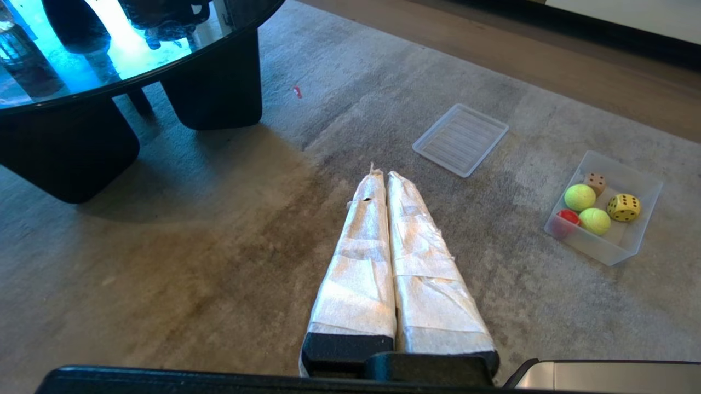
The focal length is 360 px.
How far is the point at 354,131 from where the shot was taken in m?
1.084

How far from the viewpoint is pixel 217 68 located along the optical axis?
91.9 centimetres

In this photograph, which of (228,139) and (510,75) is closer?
(228,139)

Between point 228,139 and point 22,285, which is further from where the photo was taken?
point 228,139

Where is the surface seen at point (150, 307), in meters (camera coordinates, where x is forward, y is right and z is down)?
(0.754, -0.424, 0.221)

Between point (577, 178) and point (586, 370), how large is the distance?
63.4cm

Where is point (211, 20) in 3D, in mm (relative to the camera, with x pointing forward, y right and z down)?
(633, -248, -331)

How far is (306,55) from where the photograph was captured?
134.6 centimetres

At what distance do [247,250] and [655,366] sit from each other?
745 millimetres

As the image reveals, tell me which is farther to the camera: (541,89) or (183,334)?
(541,89)

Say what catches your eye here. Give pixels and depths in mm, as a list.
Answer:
- carpet (218, 263): 815 mm

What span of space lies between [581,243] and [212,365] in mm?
838

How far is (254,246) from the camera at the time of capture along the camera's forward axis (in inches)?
33.14

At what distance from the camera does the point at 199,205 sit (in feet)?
3.003

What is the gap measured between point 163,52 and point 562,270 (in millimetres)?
906

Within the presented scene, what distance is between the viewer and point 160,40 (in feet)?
1.937

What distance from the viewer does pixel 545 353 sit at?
0.687 m

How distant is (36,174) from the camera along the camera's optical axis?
0.793m
